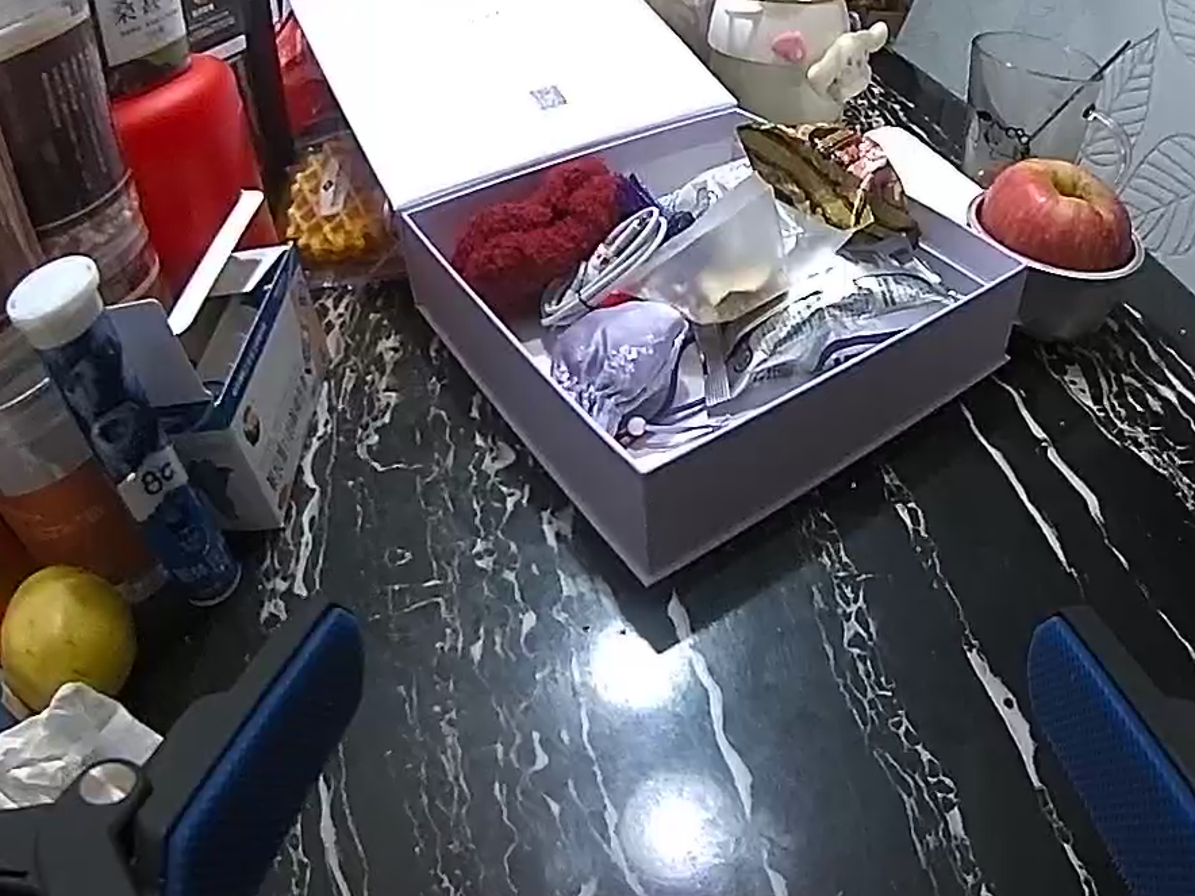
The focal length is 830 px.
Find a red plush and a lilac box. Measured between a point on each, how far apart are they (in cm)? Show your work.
Red plush: pixel (515, 250), depth ≈ 38.1 cm
Lilac box: pixel (477, 49), depth ≈ 47.1 cm
Gap across the image ≈ 14.8 cm
Depth gap = 47.1 − 38.1 = 9.0 cm
Total distance = √(gap across the image² + depth gap²) = √(14.8² + 9.0²) = 17.3 cm
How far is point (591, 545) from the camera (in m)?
0.316
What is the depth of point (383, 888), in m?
0.206
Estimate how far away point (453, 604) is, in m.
0.292
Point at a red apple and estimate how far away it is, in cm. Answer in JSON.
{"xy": [1048, 212], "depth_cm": 36.8}
